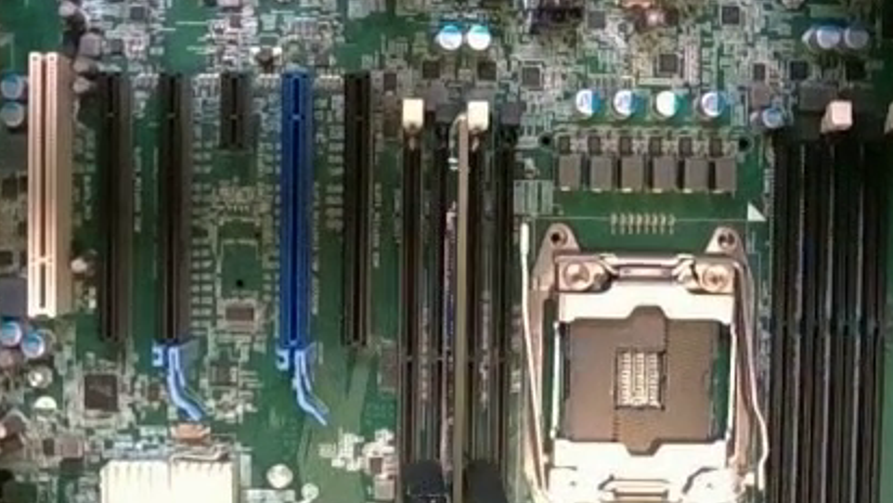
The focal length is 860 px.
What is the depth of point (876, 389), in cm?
28.2
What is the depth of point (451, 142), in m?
0.281
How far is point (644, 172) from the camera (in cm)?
28.4
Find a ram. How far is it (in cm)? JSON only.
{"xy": [462, 278], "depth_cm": 28.3}
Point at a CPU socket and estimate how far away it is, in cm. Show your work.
Location: (644, 365)
Opposite edges: (529, 400), (753, 400)
Apparent size = 753 - 529 = 224 px
Physical size ≈ 7.5 cm
Depth = focal length · physical size / apparent size = 860 · 7.5 / 224 = 28.8 cm
